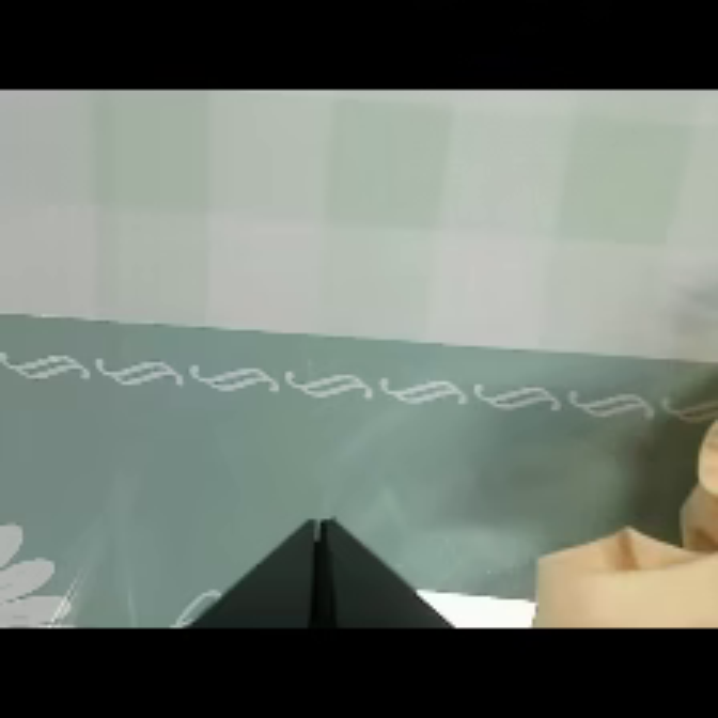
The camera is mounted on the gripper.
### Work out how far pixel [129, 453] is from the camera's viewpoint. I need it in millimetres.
It's roughly 298 mm from the lens.

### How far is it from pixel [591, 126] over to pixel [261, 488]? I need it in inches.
Estimated: 7.2 in.

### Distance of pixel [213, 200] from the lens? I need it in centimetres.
That's 26.0 cm.

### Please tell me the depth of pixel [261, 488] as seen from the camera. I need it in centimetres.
It's roughly 30.5 cm from the lens.

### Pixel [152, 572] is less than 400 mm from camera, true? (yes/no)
Yes.

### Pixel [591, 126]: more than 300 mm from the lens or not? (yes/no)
No.

